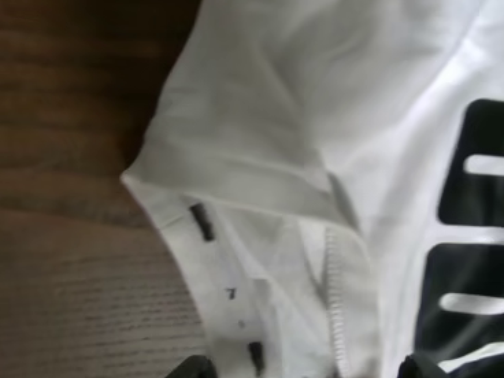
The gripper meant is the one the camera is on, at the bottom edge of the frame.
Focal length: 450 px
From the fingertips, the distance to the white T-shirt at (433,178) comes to one hundred four millimetres.
